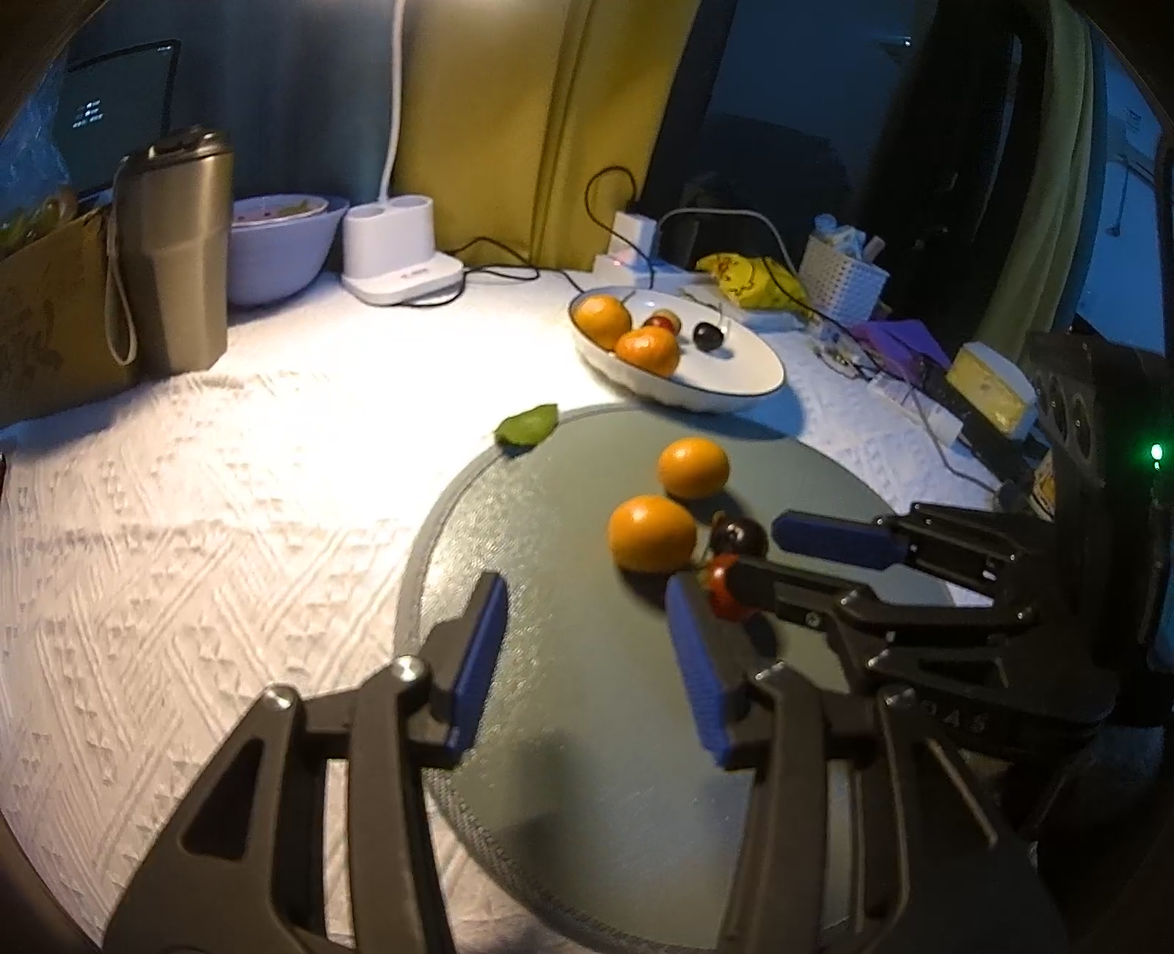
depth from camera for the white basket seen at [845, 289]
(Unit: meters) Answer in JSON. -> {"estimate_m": 0.484}
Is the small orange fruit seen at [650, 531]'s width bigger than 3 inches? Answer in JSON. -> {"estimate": false}
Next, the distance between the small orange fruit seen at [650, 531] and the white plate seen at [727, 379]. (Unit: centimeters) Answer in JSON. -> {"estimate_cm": 21.8}
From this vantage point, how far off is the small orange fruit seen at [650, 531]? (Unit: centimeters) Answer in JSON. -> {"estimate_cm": 17.2}
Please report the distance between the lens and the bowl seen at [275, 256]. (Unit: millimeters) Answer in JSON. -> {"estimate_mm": 259}
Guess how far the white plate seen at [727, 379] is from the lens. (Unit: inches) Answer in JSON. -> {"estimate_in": 13.6}
